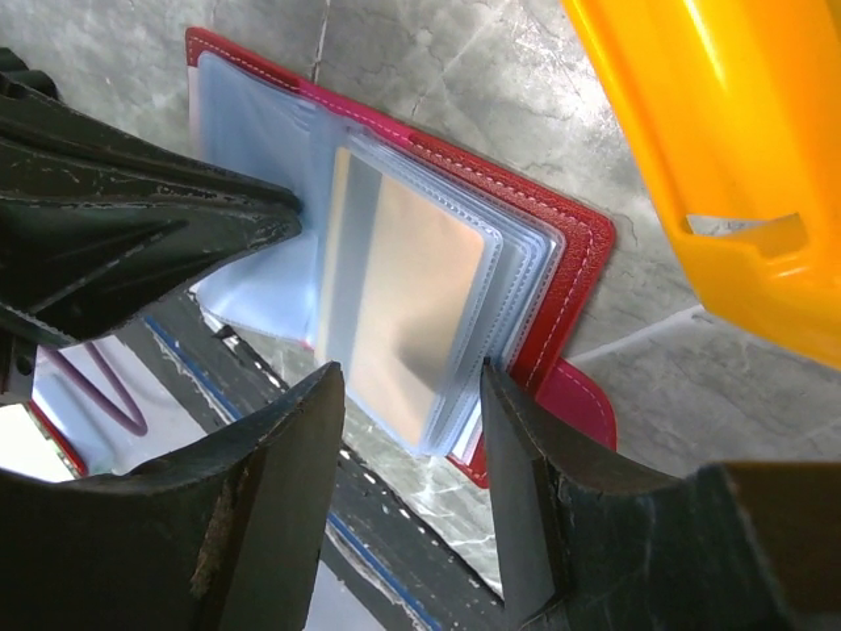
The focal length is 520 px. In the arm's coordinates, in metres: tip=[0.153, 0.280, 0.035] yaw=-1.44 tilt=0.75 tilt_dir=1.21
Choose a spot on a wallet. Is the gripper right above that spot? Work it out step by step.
Wallet: at (434, 262)
Going straight down, the gripper lands at: (428, 364)
Error right in the picture: about 0.001 m
Error up in the picture: about 0.034 m
Picture right, in the arm's axes = (cos(yaw), sin(yaw)) = (cos(-1.44), sin(-1.44)) = (0.130, -0.991)
Picture up, in the arm's axes = (-sin(yaw), cos(yaw)) = (0.991, 0.130)
Move = error right * picture right + error up * picture up = 0.001 * (0.130, -0.991) + 0.034 * (0.991, 0.130) = (0.034, 0.003) m
New position = tip + move = (0.153, 0.280) + (0.034, 0.003) = (0.187, 0.283) m
Length of the move = sqrt(0.034^2 + 0.003^2) = 0.034 m
Lined up (within 0.02 m)? 0.034 >= 0.02, so no
